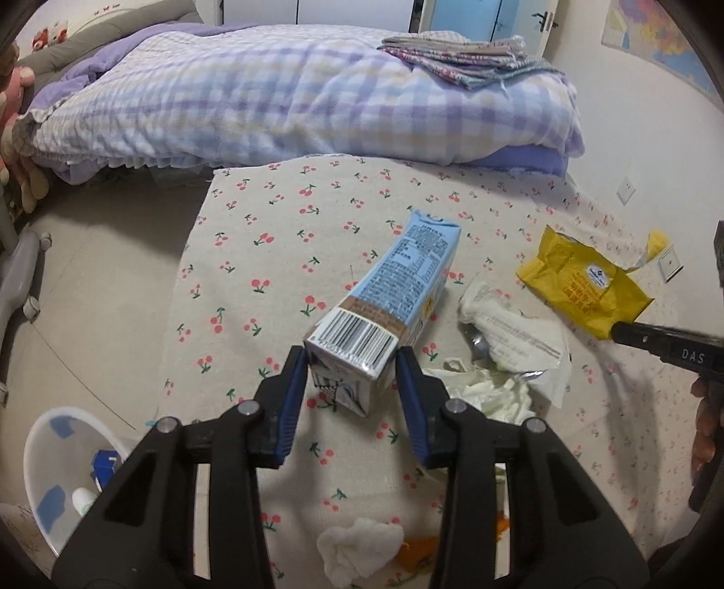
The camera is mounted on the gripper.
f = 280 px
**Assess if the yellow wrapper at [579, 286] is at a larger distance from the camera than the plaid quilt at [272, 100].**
no

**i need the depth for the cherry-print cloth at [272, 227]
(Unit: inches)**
I'd say 8.8in.

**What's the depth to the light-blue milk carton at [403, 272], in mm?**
Its depth is about 140mm.

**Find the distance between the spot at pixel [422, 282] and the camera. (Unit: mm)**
About 137mm.

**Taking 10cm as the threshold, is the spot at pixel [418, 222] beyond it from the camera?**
yes

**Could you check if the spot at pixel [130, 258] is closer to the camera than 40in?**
yes

